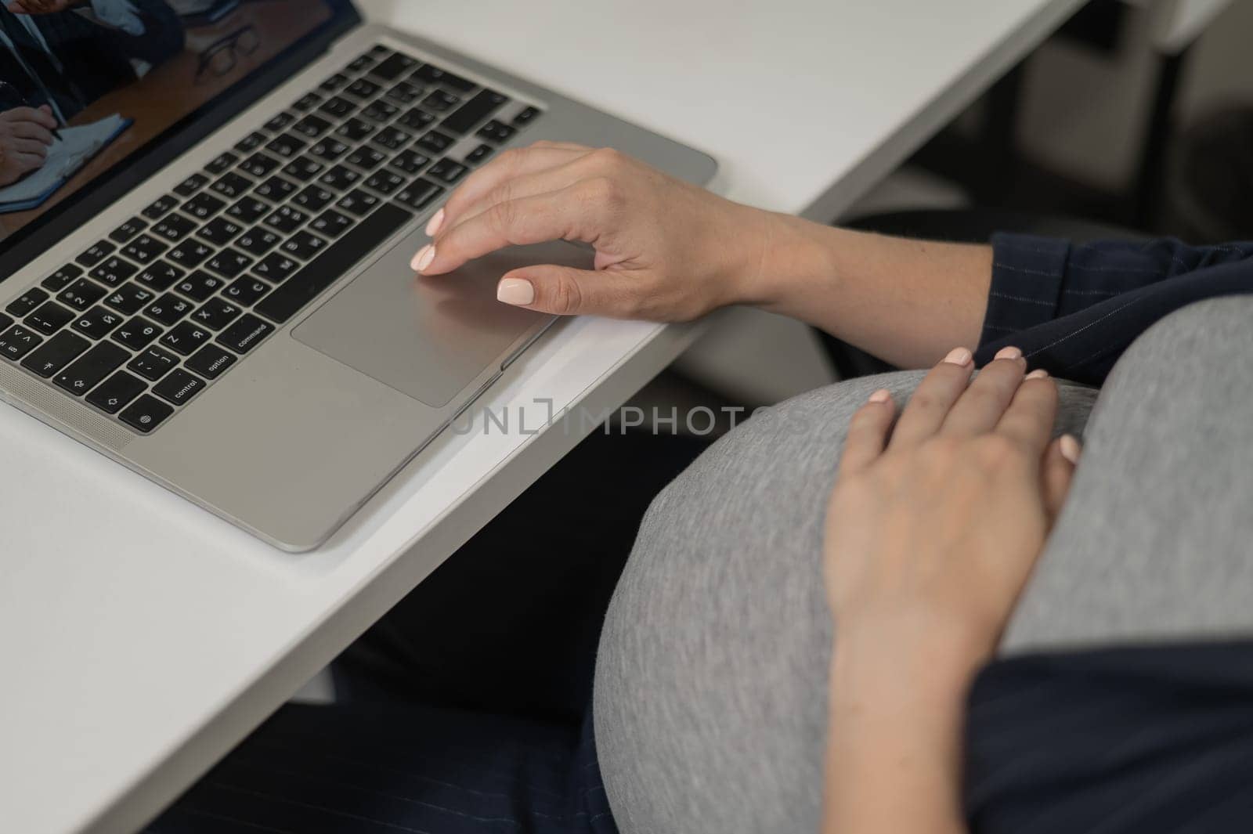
In this picture, how far from the camera is the laptop trackpad? Use cm. Leave out the unit. 79.2
distance camera the spot at pixel (666, 587)
Use cm. Leave out the unit. 73.6
closer one? the spot at pixel (704, 73) / the spot at pixel (75, 556) spot at pixel (75, 556)
Let me know the depth of the spot at pixel (124, 48). Use cm. Leave out the unit. 84.1
Let me check the distance from the laptop trackpad @ (430, 319) to the spot at pixel (666, 587). Use cm. Leave out the unit. 16.9
